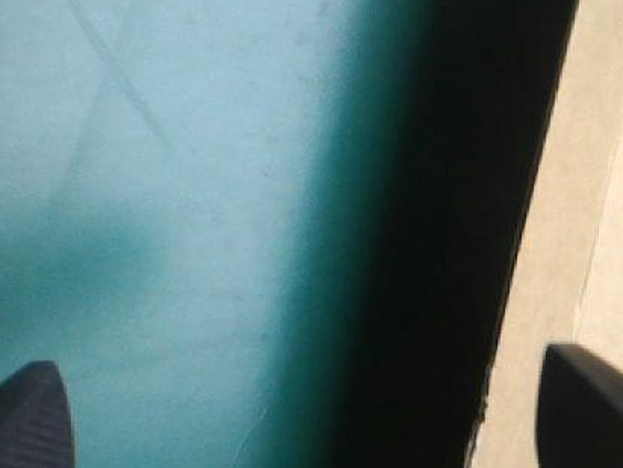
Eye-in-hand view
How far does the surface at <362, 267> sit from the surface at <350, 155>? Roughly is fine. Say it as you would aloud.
thirty-three millimetres
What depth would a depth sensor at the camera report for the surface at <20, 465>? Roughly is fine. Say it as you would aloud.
one hundred millimetres
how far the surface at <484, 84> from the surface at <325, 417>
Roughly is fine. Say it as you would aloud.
one hundred thirteen millimetres
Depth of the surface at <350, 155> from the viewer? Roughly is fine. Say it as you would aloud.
two hundred nine millimetres
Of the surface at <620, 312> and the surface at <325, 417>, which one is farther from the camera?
the surface at <620, 312>
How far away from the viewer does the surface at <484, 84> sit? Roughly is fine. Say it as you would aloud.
two hundred thirty-four millimetres
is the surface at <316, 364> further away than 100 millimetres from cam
yes
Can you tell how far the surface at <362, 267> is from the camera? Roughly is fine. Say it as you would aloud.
two hundred sixteen millimetres
